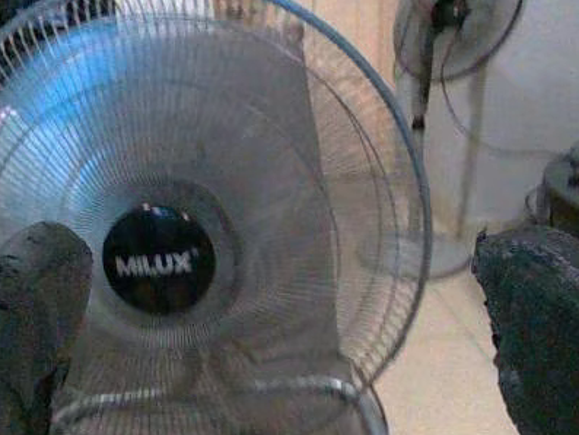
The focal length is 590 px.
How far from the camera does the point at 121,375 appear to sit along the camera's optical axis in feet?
1.69

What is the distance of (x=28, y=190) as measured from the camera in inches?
17.65

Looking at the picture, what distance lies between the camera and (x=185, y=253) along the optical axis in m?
0.45

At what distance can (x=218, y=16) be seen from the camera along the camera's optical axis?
1.456ft

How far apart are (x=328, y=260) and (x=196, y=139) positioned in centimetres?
15.1

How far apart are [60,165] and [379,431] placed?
0.42 meters

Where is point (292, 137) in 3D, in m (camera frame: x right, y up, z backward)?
(0.002, 0.062, -0.464)

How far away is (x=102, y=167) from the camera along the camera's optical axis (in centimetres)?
45.1

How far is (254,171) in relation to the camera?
18.39 inches

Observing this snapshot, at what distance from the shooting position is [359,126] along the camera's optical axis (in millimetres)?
463

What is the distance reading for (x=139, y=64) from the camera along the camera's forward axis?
0.45 meters

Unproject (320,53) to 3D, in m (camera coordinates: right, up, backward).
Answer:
(0.023, 0.125, -0.451)

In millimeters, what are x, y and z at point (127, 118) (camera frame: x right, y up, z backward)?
(-126, 76, -449)

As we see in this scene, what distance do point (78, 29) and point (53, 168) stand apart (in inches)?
4.29

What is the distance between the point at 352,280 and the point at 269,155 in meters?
0.13

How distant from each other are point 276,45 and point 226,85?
0.05m

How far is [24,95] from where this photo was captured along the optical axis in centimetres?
44.2
